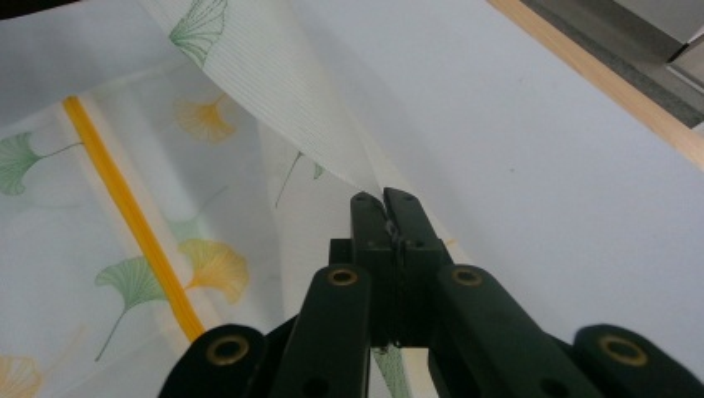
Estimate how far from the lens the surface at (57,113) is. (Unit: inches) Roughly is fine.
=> approx. 11 inches
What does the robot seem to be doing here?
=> It seems to be handling or folding a thin, leaf-patterned sheet of material on a white table.
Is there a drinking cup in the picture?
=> No, there isn't.
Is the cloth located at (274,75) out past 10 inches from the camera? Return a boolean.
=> false
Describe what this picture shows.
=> A black gripper with its jaws close together is over a white table with a wood-coloured edge, where a pale, thin sheet printed with green and yellow fan-shaped leaves lies partly folded, with a yellow strip on the left.
